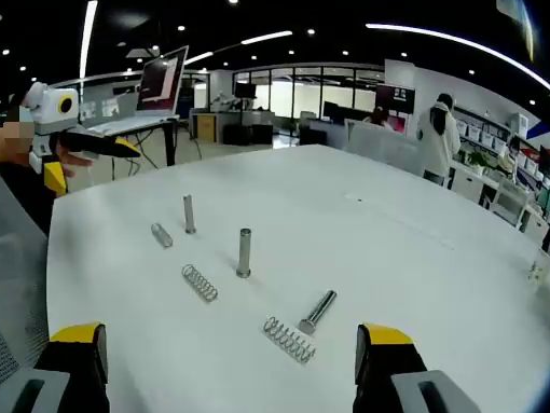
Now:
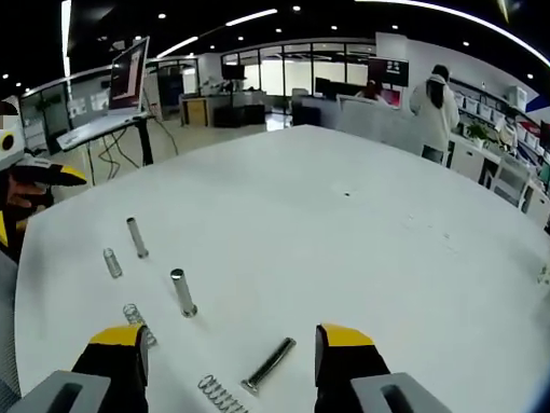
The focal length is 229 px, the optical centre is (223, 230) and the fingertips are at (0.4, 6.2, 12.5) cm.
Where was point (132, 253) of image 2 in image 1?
[179, 230]
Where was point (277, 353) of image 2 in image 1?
[324, 301]
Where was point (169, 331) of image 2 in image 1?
[228, 287]
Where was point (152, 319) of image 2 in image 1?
[211, 278]
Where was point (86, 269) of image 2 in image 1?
[134, 240]
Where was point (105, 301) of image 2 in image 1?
[159, 265]
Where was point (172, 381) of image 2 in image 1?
[237, 325]
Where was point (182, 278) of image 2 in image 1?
[249, 237]
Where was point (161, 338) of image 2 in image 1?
[221, 292]
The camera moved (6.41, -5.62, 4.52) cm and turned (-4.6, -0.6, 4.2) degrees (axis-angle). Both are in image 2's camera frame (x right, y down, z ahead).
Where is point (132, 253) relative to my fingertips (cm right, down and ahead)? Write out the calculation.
Same point in image 1: (179, 230)
Lens distortion: too large to triangulate
Depth by eye ≈ 30.7 cm
Right of the camera ≈ -13.1 cm
Down from the camera ≈ 3.4 cm
From the fingertips = (right, down, depth) − fingertips = (-13.1, 3.4, 30.7) − (0.4, 6.2, 12.5) = (-13.5, -2.8, 18.2) cm
If I closed now, would that point be between the fingertips? no
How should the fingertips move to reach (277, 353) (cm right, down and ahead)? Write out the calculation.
Same point in image 1: (324, 301)
Lens distortion: too large to triangulate
Depth by eye ≈ 17.1 cm
Right of the camera ≈ 4.6 cm
Down from the camera ≈ 10.5 cm
From the fingertips = (right, down, depth) − fingertips = (4.6, 10.5, 17.1) − (0.4, 6.2, 12.5) = (4.2, 4.3, 4.6) cm
If I closed now, would that point be between the fingertips? no
